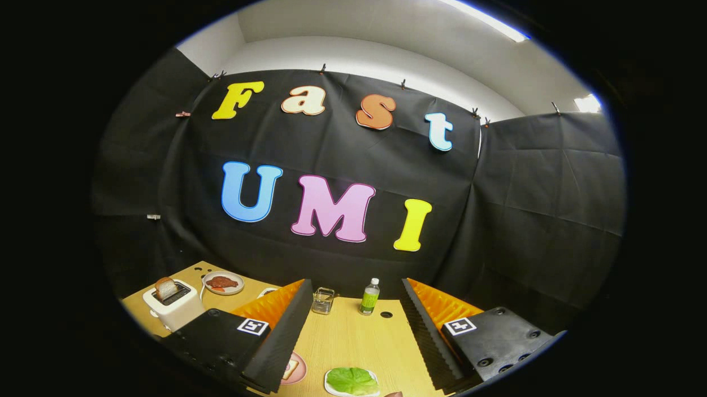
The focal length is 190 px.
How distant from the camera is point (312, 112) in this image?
82.3cm

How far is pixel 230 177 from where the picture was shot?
769mm

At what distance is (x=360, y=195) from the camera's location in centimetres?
83.5

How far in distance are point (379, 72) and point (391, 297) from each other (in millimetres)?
1573

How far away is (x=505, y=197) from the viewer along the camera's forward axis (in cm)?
71.4

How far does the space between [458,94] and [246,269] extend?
1905mm

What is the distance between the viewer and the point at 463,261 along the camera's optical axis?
2.748 ft

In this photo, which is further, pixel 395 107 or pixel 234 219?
pixel 395 107

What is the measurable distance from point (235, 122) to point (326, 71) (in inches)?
23.91

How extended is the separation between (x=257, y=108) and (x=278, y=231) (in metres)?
0.750

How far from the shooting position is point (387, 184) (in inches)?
33.61

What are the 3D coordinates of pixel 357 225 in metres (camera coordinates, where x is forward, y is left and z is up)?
(0.833, -0.018, -0.138)

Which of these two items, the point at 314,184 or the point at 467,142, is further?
the point at 467,142

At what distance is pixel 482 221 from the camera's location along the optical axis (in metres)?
0.835

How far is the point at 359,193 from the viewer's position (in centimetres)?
83.5

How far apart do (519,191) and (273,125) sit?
1277 mm

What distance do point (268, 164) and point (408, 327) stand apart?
39.74 inches

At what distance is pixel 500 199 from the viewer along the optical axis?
29.14 inches

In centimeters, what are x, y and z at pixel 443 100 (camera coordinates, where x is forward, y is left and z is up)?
(91.3, -56.0, 72.5)

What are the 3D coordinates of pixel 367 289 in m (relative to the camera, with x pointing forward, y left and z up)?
(0.625, -0.051, -0.396)
